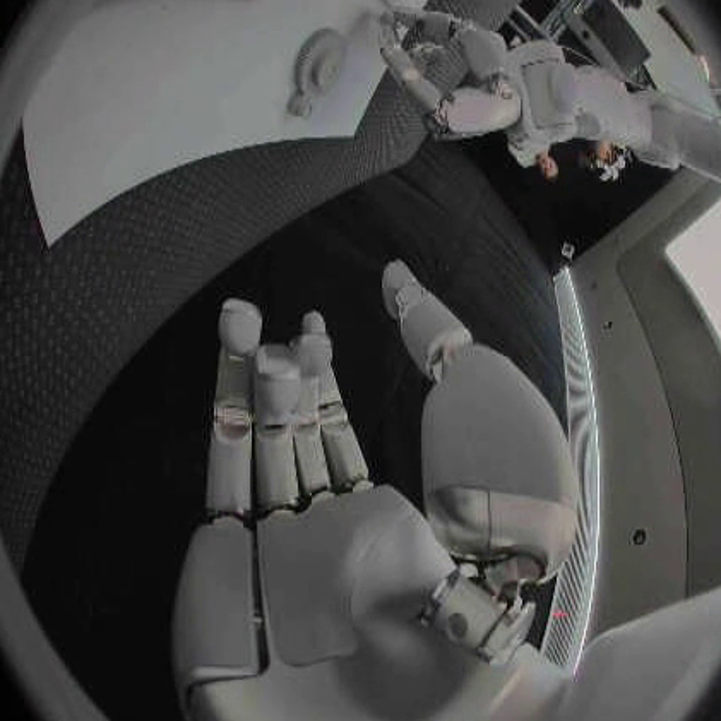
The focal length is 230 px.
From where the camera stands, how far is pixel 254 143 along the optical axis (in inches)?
6.80

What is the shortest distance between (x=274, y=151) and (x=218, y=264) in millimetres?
136

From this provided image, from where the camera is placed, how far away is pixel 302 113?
6.85 inches

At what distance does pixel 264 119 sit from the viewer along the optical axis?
0.160 meters

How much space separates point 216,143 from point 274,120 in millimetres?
66

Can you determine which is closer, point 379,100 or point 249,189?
point 249,189

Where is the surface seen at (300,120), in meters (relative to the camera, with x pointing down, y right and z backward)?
(-0.215, -0.071, -0.199)

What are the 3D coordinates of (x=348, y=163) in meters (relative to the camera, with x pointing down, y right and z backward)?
(-0.299, -0.026, -0.374)

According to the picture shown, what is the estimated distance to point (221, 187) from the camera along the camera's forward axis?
0.603 ft

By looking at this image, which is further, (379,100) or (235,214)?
(379,100)

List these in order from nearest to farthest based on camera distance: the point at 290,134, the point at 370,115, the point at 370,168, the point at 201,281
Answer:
the point at 290,134
the point at 201,281
the point at 370,115
the point at 370,168

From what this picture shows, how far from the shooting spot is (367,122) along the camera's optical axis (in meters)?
0.312

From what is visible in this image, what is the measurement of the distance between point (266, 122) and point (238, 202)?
0.084 m

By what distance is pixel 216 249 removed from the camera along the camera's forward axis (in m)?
0.238

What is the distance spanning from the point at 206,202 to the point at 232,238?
0.074 metres

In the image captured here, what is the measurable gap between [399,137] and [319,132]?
0.344 metres

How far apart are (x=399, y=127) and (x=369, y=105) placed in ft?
0.673

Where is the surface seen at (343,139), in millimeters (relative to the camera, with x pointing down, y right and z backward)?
(-280, -31, -299)

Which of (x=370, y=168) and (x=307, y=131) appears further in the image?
(x=370, y=168)

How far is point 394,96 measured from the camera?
304 millimetres

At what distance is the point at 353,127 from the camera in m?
0.290

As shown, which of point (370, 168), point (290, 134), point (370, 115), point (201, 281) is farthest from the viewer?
point (370, 168)

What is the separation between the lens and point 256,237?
0.298 meters
